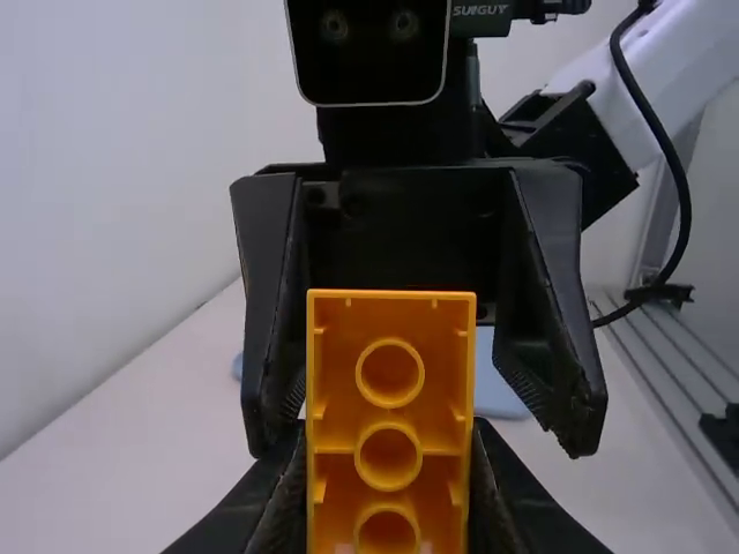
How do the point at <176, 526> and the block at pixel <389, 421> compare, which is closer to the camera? the block at pixel <389, 421>
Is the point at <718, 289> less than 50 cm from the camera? no
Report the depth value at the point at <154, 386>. 54.8 cm
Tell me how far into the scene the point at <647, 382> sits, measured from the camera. 59.9 cm
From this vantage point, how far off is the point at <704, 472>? 45.8 cm
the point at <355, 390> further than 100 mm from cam no
